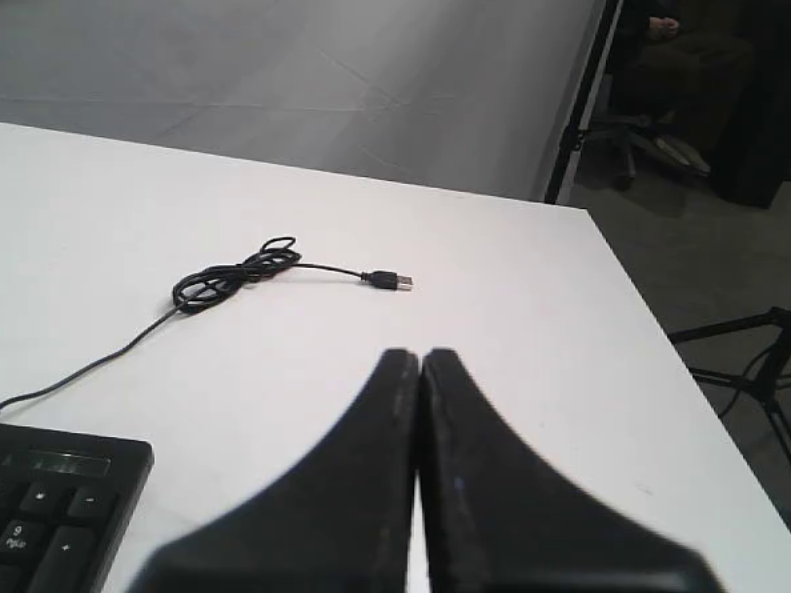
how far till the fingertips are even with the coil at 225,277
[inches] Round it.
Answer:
11 inches
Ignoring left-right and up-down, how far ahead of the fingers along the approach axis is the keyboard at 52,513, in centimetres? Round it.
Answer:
10 centimetres
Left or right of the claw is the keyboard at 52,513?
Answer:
left
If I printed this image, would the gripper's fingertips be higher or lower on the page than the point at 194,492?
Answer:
higher
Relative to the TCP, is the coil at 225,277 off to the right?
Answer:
no
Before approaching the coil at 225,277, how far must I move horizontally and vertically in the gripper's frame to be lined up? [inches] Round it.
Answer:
left 5 inches, then down 4 inches
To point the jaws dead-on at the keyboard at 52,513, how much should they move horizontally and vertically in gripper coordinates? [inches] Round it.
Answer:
left 5 inches, then down 4 inches
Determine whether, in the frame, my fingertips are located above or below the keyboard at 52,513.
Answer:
above
